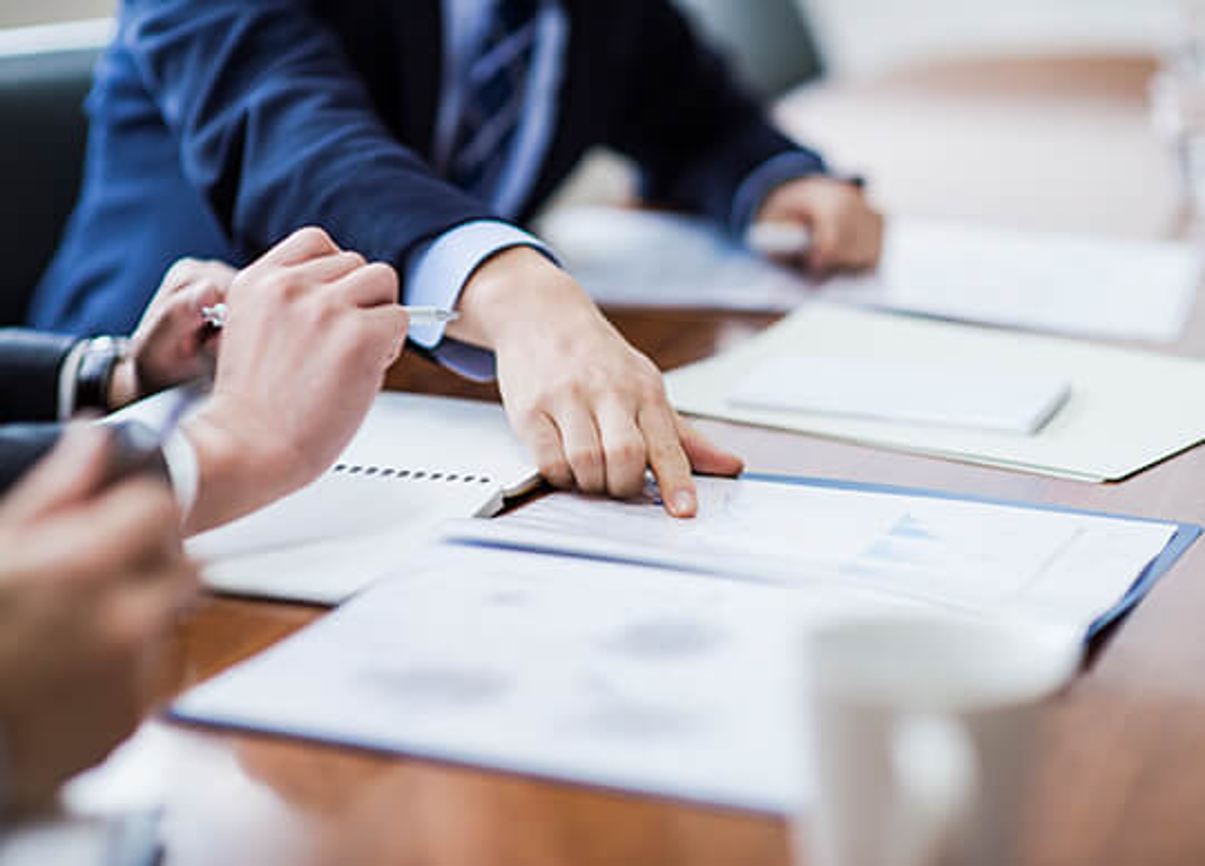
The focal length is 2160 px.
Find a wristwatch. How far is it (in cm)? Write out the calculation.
Pixel: (99, 371)
Edges: (79, 409), (112, 338)
Apparent size = √((112 − 79)² + (409 − 338)²) = 78 px
True size ≈ 4.4 cm
Depth = focal length × true size ÷ apparent size = 2160 × 4.4 ÷ 78 = 121.8 cm
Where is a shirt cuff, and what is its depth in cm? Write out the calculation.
Pixel: (451, 280)
Edges: (438, 360), (480, 219)
Apparent size = √((480 − 438)² + (360 − 219)²) = 147 px
True size ≈ 8.4 cm
Depth = focal length × true size ÷ apparent size = 2160 × 8.4 ÷ 147 = 123.4 cm
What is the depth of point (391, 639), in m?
0.931
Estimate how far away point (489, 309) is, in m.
1.206
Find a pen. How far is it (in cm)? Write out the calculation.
Pixel: (411, 311)
Edges: (201, 315), (458, 315)
Apparent size = 458 − 201 = 257 px
True size ≈ 13.5 cm
Depth = focal length × true size ÷ apparent size = 2160 × 13.5 ÷ 257 = 113.5 cm
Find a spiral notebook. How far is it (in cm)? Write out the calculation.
Pixel: (371, 501)
Edges: (210, 585), (509, 429)
Apparent size = √((509 − 210)² + (585 − 429)²) = 337 px
True size ≈ 17.1 cm
Depth = focal length × true size ÷ apparent size = 2160 × 17.1 ÷ 337 = 109.6 cm
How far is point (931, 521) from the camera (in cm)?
108.1
